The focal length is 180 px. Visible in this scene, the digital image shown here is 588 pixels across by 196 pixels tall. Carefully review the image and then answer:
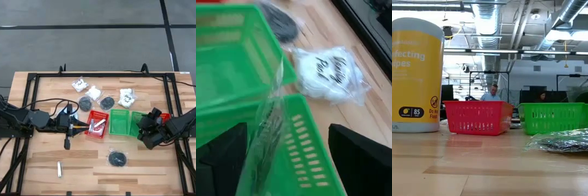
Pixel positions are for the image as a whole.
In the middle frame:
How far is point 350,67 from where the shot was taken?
28.0 centimetres

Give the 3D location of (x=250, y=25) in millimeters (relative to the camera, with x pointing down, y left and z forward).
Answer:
(-94, 57, 224)

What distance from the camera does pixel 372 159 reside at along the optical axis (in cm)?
7.0

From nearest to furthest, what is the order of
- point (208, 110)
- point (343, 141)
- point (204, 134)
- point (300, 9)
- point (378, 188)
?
1. point (378, 188)
2. point (343, 141)
3. point (208, 110)
4. point (204, 134)
5. point (300, 9)

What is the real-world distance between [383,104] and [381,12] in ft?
9.13

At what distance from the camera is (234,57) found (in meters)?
0.23

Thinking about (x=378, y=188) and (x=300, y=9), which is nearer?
(x=378, y=188)

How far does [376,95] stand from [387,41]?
2.50 meters

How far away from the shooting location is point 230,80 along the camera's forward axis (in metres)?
0.22

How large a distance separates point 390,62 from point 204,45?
1.168 ft

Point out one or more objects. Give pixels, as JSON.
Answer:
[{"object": "clear packet", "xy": [268, 128]}]

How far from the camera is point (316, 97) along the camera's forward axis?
10.32 inches

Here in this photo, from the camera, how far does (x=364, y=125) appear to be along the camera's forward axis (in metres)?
0.30

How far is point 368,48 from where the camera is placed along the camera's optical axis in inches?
15.97

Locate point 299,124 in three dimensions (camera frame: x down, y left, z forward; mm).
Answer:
(28, -6, 192)

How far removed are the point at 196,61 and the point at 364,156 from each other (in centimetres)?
20.9

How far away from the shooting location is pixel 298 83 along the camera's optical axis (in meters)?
0.25

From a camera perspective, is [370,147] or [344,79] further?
[344,79]
